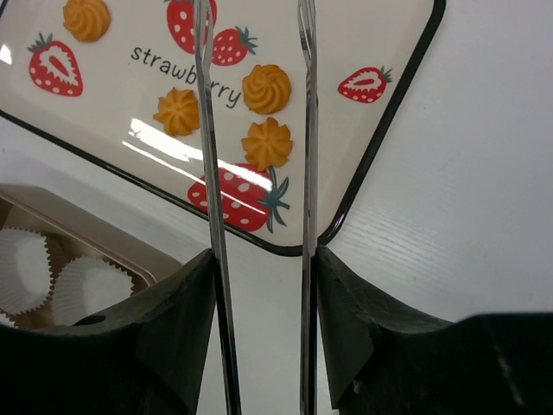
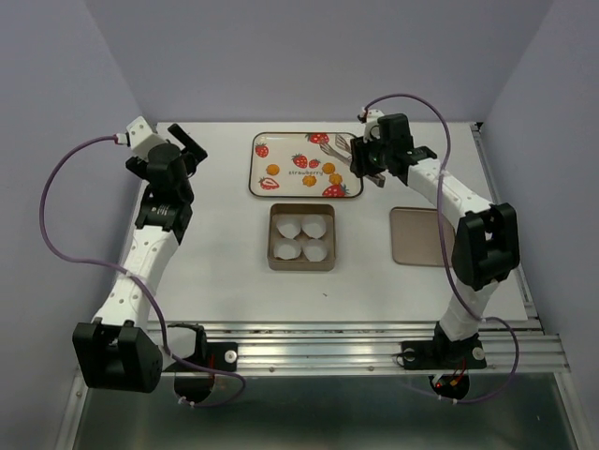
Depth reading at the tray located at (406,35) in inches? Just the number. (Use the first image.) 10.9
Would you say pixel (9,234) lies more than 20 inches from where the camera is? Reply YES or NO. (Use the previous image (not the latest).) NO
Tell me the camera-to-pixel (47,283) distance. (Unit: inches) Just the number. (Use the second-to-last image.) 11.6
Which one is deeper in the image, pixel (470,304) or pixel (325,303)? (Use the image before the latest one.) pixel (470,304)
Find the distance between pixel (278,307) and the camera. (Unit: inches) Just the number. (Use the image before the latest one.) 11.4
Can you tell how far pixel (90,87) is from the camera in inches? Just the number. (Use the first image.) 12.0
